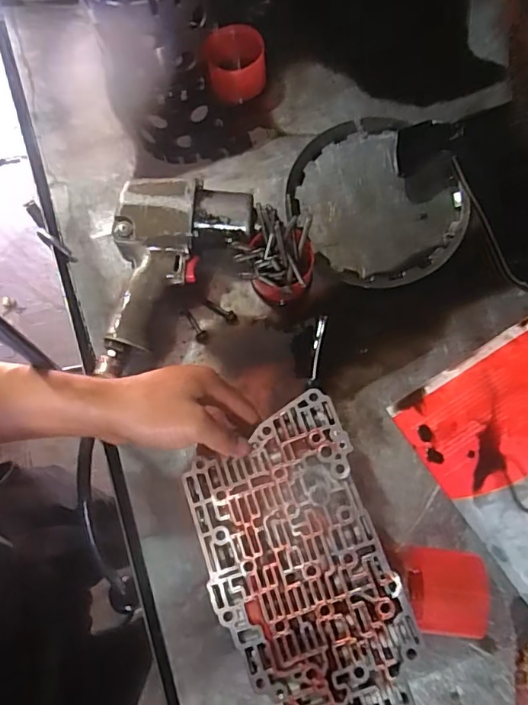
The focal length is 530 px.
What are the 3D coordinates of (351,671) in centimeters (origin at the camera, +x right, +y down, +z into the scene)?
(6.4, 23.2, 38.6)

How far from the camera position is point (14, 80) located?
24.26 inches

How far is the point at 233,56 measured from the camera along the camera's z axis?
2.008ft

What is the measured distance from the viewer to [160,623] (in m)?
0.452

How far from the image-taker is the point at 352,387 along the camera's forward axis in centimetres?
53.2

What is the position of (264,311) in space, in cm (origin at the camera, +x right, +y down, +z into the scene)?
(0.0, -4.3, 55.7)

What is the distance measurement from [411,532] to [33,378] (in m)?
0.344

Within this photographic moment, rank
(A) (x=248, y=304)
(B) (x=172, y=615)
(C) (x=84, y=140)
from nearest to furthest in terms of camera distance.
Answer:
(B) (x=172, y=615), (A) (x=248, y=304), (C) (x=84, y=140)

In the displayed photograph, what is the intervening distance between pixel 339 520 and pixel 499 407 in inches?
7.91

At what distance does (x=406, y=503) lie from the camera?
0.488 m

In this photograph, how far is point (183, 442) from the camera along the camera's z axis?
389mm

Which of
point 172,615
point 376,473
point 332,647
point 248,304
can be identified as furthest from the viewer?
point 248,304

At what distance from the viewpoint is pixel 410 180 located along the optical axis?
0.579 metres

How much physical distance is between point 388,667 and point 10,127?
69.86 inches

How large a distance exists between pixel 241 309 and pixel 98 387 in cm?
21.7

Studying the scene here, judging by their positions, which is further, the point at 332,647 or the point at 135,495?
the point at 135,495

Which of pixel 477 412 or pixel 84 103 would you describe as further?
pixel 84 103

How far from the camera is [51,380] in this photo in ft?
1.206

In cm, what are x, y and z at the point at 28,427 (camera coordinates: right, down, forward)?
(-16.6, 5.3, 37.5)

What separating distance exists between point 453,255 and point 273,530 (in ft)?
1.128

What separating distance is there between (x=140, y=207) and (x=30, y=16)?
37.6cm

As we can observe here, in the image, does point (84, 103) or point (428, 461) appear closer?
point (428, 461)

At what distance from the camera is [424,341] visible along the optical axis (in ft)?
1.778
